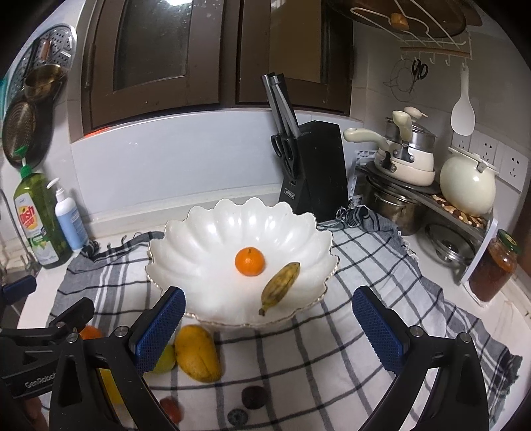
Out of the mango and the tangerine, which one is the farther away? The tangerine
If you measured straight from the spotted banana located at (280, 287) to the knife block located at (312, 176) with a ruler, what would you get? Approximately 23.6 cm
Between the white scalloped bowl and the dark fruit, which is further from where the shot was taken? The white scalloped bowl
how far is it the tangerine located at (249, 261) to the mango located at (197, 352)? Approximately 15.7 cm
